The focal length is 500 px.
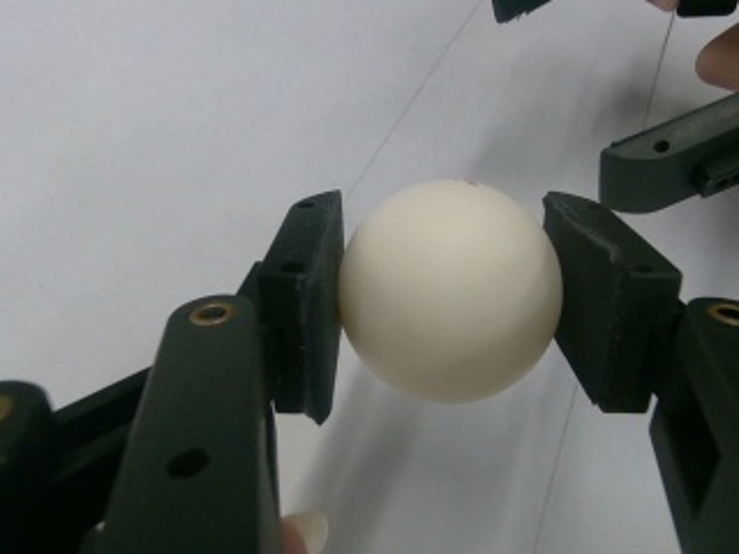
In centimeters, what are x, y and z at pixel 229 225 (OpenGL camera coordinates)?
(-4.4, 1.7, -16.5)

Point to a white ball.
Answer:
[449,292]

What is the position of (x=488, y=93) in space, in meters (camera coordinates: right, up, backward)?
(0.052, 0.079, -0.212)

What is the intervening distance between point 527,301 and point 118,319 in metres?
0.119

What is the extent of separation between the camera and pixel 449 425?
13.8 centimetres

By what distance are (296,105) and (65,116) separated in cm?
7.9

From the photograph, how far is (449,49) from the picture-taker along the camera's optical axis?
0.225m

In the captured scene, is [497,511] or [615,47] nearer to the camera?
[497,511]

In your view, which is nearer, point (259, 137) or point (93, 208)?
point (93, 208)

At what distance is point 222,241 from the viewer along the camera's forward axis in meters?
0.162

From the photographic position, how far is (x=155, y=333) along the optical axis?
0.475ft

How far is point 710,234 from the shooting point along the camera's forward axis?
184mm

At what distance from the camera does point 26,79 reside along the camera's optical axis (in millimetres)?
188

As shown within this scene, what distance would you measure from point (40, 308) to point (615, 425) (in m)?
0.167

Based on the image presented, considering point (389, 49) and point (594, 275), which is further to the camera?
point (389, 49)

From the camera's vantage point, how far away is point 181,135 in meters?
0.182

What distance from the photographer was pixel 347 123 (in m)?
0.194

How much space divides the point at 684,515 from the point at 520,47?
226 millimetres
